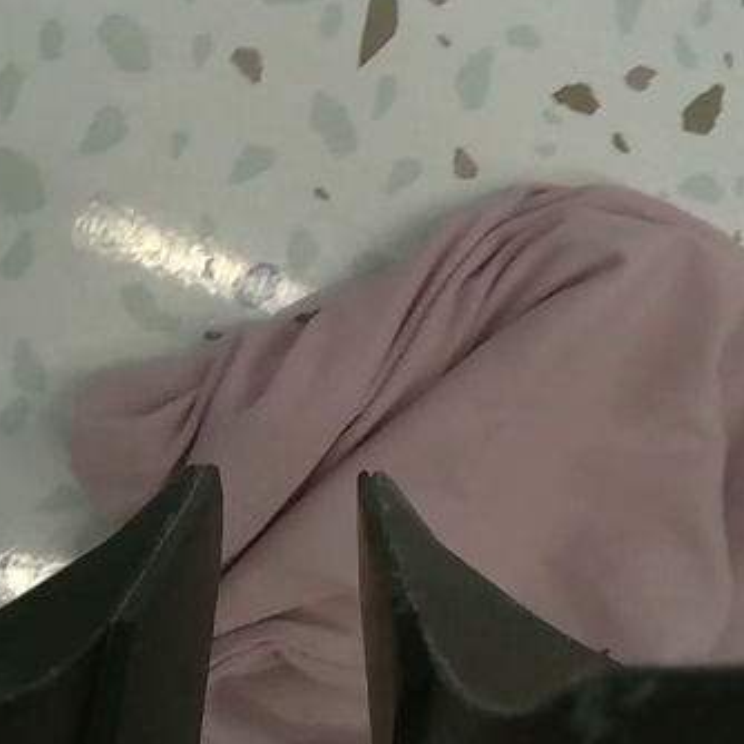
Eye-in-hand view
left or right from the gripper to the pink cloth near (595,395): right
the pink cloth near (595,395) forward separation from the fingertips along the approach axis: 9.1 cm
